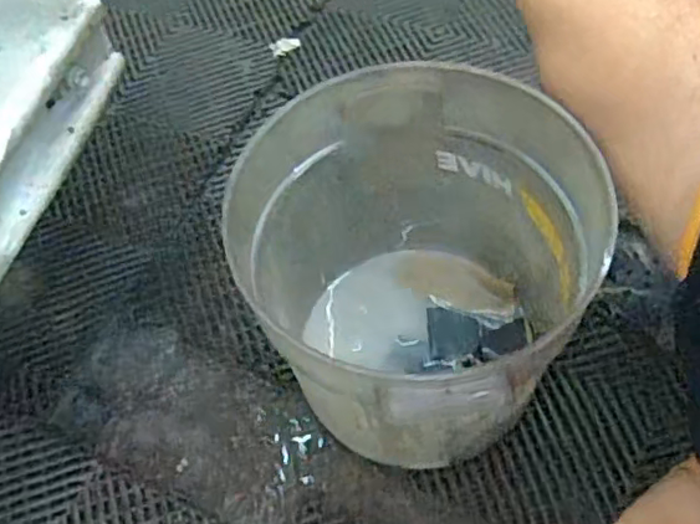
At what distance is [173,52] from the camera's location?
1135 mm

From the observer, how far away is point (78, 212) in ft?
3.214

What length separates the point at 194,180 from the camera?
3.296ft

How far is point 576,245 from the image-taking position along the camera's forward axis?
2.034ft

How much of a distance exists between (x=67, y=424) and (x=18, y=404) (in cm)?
6.5

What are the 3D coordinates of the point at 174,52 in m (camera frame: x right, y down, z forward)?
(-0.275, -0.329, 1.135)

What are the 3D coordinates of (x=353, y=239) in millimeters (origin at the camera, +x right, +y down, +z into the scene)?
(4, -26, 822)

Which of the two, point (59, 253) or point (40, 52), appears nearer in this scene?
point (40, 52)

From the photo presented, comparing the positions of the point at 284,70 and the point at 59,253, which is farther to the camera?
the point at 284,70

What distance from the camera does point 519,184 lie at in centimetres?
70.2

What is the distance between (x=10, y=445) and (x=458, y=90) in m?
0.617

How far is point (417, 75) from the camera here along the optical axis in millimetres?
666

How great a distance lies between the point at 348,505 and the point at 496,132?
0.411m

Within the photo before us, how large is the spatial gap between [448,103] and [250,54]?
52.9 centimetres

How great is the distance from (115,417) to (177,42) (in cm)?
61.3

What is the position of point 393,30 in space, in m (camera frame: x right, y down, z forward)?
(0.066, -0.354, 1.107)

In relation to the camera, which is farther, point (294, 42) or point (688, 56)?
point (294, 42)

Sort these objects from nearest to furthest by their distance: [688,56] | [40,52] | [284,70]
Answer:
[40,52] < [688,56] < [284,70]

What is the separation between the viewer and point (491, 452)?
2.494 ft

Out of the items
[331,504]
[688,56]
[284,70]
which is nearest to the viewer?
[688,56]

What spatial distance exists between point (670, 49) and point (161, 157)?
70.6cm

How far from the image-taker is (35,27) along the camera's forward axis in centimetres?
47.8

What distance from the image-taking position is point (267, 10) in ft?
3.801
